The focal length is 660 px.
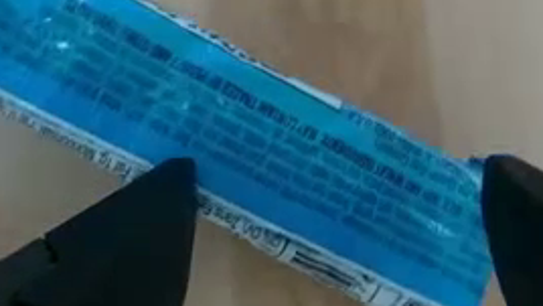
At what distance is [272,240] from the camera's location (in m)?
0.12

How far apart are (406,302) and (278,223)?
0.093ft

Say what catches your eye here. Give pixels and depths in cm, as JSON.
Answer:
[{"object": "bright blue bar", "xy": [209, 181], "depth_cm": 11.1}]

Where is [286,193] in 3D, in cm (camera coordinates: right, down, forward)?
(0.3, 0.7, 11.4)

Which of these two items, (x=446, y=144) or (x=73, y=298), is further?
(x=446, y=144)

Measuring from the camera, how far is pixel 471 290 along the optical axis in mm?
124

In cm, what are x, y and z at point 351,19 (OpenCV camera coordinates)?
(1.7, -2.8, 13.5)

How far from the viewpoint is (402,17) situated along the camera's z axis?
5.40 inches

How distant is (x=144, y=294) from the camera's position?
0.08 m

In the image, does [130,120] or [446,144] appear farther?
[446,144]

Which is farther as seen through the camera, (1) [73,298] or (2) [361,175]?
(2) [361,175]

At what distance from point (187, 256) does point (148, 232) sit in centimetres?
2.0

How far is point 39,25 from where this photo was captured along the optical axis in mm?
104

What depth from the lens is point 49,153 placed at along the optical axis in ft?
0.40

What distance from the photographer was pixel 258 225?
0.11 meters

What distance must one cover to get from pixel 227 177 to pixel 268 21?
0.120 ft

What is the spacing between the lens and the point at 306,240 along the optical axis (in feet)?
0.38
